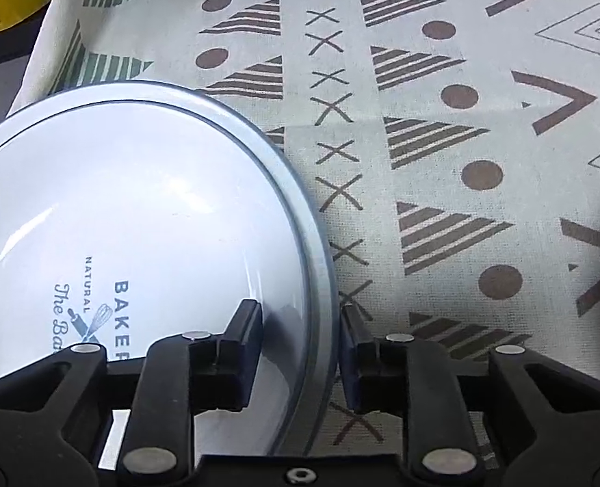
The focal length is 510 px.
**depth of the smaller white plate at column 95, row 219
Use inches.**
~7.1 in

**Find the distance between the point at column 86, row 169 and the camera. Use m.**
~0.179 m

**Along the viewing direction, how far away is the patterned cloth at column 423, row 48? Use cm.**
~23.2 cm

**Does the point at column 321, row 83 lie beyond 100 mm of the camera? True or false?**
true

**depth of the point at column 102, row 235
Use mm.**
~179 mm

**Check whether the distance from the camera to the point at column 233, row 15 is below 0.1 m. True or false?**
false

